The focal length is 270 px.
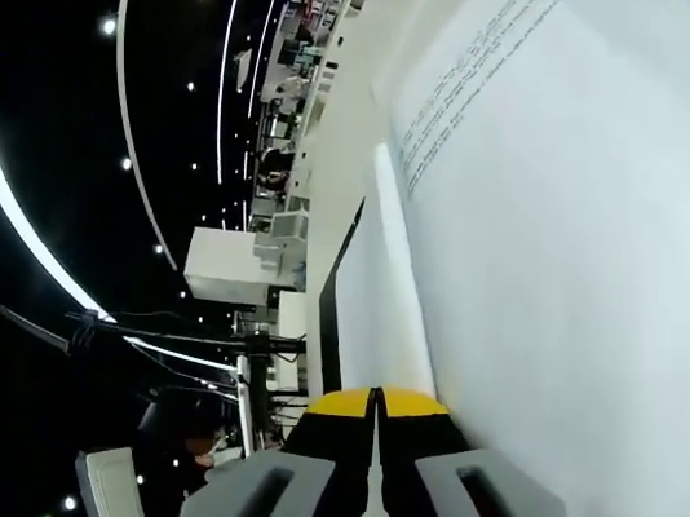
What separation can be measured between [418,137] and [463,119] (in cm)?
3.6

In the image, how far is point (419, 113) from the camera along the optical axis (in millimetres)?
125

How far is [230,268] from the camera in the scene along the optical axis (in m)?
4.186

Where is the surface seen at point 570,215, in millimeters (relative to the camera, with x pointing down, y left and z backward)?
(-11, -52, -47)

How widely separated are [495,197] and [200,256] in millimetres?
4876

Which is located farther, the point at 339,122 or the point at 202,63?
the point at 202,63

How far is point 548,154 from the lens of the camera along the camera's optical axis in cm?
5.3

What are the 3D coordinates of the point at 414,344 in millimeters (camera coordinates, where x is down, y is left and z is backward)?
(36, -29, -109)

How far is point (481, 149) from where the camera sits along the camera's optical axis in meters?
0.080

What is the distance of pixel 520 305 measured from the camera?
6.0 centimetres

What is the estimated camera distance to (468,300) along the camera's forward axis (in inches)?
3.16

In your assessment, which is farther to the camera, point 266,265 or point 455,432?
point 266,265

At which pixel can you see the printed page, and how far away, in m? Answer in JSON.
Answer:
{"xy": [566, 212], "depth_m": 0.048}

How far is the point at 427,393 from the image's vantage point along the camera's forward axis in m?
0.094

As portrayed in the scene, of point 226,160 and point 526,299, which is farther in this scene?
point 226,160

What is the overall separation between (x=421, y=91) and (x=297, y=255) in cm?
369.0

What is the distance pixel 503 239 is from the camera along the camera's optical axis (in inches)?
2.70

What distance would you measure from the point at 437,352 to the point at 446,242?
0.041 meters
